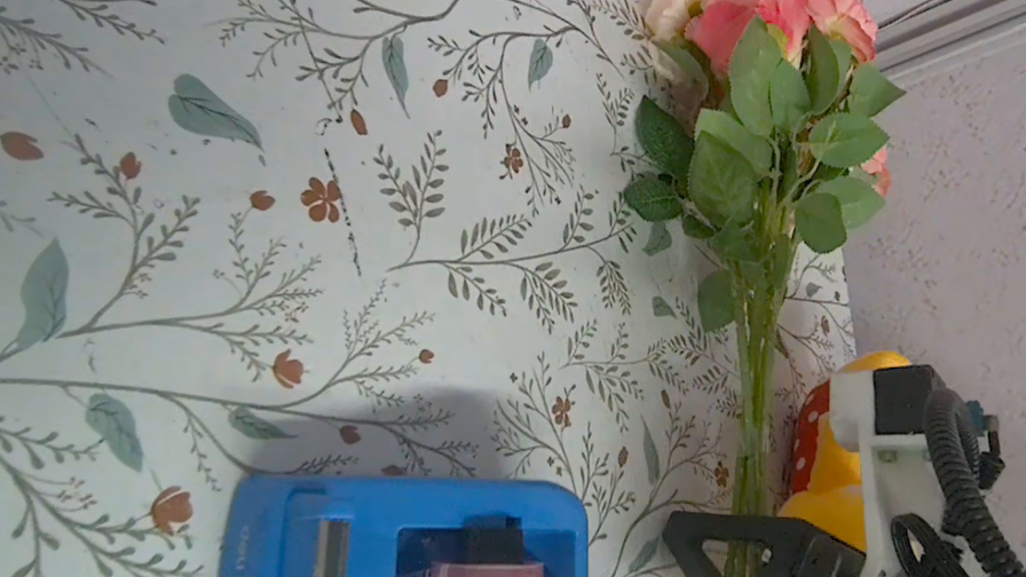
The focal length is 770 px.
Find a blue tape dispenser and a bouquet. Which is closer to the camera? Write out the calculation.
Blue tape dispenser: pixel (368, 569), depth ≈ 22.9 cm
Bouquet: pixel (765, 153), depth ≈ 43.8 cm
Comparison: 22.9 < 43.8
Answer: blue tape dispenser
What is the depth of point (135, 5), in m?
0.239
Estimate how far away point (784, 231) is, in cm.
44.5
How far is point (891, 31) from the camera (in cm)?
68.4
